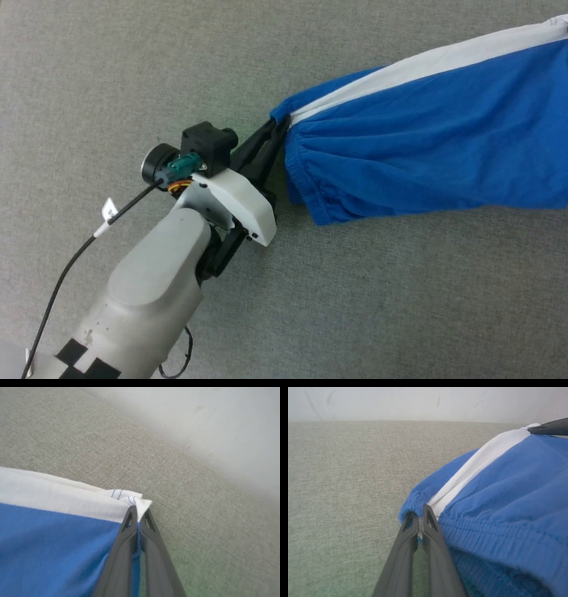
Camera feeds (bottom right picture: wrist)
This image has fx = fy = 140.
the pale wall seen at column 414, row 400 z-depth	13 inches
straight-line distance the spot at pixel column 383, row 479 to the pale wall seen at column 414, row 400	11 inches
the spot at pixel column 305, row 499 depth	4 inches
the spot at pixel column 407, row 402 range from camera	13 inches
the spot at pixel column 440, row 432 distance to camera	8 inches
